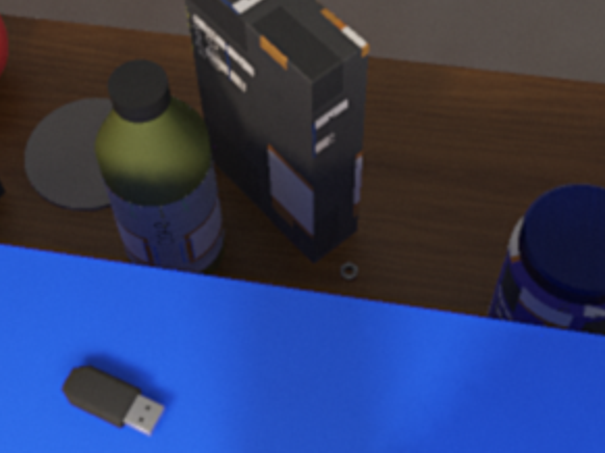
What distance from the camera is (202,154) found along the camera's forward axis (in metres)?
0.564

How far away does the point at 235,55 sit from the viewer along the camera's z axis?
56.0 centimetres

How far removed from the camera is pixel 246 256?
2.191ft

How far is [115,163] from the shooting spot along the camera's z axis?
55.2 centimetres

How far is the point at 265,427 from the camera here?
425 millimetres
